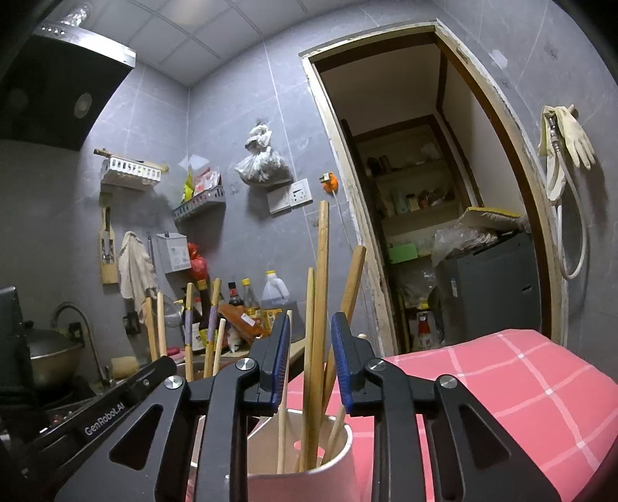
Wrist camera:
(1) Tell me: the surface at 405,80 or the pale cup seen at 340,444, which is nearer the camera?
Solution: pale cup seen at 340,444
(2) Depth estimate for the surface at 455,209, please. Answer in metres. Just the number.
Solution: 1.725
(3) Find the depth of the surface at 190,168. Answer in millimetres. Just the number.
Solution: 1074
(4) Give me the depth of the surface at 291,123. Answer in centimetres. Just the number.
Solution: 85.2
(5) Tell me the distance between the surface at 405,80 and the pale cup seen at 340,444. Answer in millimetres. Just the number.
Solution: 1995
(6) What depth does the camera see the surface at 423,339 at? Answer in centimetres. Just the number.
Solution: 146.8
